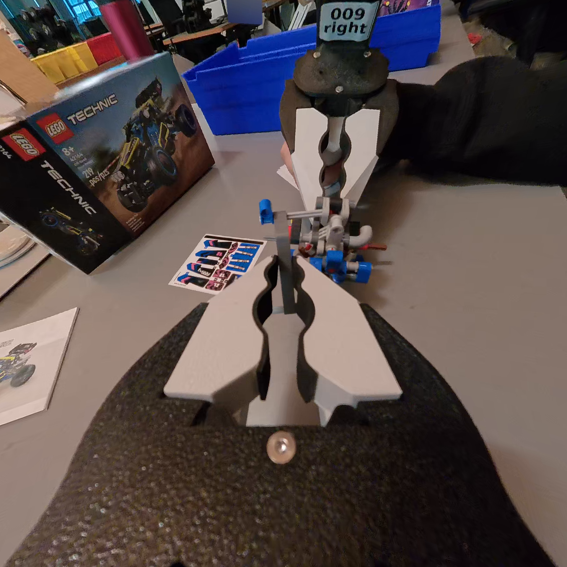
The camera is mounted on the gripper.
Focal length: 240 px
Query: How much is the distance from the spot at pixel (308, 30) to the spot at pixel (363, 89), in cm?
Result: I'd say 44.3cm.
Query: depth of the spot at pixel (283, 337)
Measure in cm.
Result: The spot at pixel (283, 337) sits about 19.2cm away.
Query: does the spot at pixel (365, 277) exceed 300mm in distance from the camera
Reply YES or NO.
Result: NO
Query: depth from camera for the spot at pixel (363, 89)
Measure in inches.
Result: That's 7.2in.
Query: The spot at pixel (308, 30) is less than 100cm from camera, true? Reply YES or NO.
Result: YES
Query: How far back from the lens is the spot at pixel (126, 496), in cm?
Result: 4.3cm.
